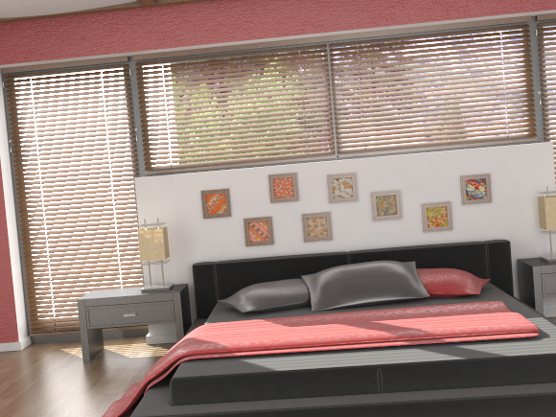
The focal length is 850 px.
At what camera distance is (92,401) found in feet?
15.2

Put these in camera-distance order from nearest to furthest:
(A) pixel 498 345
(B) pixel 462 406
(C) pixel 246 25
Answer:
(B) pixel 462 406 < (A) pixel 498 345 < (C) pixel 246 25

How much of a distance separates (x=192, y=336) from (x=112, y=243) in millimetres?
2097

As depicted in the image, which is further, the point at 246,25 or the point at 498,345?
the point at 246,25

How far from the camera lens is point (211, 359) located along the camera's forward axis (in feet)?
13.3

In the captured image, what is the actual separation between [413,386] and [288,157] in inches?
111

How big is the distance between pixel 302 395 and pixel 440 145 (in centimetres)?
301

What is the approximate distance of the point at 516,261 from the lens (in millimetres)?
5964

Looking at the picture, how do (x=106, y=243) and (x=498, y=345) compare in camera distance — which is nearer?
(x=498, y=345)

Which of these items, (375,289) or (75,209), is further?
(75,209)

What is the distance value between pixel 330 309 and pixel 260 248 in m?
1.03

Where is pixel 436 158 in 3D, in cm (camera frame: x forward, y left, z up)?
(594, -109, 34)

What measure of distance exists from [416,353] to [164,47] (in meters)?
3.16

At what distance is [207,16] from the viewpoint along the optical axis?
6.03 meters

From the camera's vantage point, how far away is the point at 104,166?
6.30 meters

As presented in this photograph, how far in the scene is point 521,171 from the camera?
234 inches

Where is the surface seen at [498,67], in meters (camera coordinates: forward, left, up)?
(6.18, -1.57, 1.01)

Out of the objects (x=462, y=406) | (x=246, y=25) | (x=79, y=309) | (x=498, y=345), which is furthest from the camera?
(x=246, y=25)

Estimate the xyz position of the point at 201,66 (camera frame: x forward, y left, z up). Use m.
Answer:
(6.24, 0.56, 1.04)

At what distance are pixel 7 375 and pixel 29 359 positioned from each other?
46 cm

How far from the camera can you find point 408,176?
19.5 feet

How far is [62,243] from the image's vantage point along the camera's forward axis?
6348 millimetres

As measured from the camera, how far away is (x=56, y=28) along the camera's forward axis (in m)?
6.06
